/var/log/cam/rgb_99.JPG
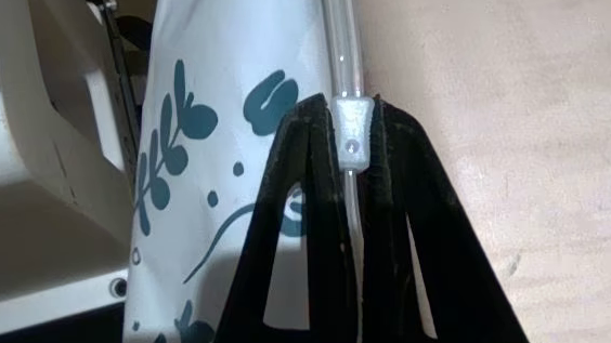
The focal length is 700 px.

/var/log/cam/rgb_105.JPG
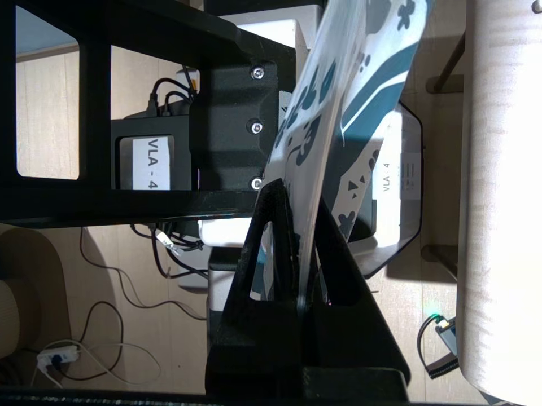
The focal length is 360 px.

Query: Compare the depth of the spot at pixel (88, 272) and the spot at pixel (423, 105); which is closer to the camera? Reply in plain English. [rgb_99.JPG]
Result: The spot at pixel (423, 105) is closest.
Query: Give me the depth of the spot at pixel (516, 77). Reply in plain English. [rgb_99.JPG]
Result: Its depth is about 0.339 metres.
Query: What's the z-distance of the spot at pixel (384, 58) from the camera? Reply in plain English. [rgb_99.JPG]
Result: I'd say 0.346 metres.
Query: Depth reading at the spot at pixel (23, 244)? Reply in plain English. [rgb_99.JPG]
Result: Estimated at 0.292 metres.
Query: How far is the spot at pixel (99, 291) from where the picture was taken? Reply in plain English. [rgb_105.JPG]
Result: Roughly 1.348 metres from the viewpoint.
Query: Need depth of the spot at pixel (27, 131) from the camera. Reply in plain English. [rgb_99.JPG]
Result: 0.222 metres or so.
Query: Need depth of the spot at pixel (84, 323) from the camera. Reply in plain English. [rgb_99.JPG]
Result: 0.419 metres or so.
